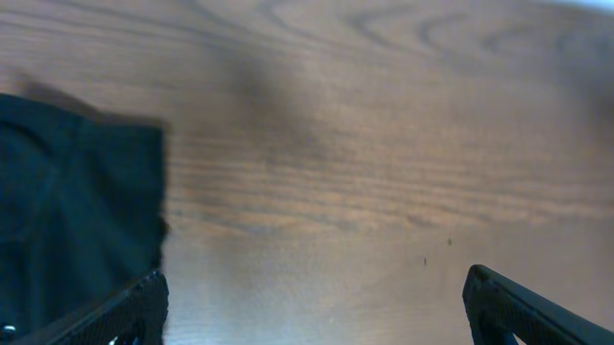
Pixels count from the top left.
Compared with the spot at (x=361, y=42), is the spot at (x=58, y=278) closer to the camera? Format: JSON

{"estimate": true}

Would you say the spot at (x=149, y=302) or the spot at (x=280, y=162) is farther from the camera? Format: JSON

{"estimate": "spot at (x=280, y=162)"}

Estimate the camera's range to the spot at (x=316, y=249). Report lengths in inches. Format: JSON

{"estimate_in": 11.8}

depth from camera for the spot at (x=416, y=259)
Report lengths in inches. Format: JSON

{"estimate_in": 12.7}

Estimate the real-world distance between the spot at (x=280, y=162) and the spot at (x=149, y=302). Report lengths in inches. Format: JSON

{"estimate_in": 9.2}

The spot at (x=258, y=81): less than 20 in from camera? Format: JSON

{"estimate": true}

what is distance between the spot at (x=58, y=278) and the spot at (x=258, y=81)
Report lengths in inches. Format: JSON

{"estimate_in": 9.4}

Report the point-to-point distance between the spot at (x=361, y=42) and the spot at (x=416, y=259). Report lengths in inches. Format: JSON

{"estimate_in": 10.1}

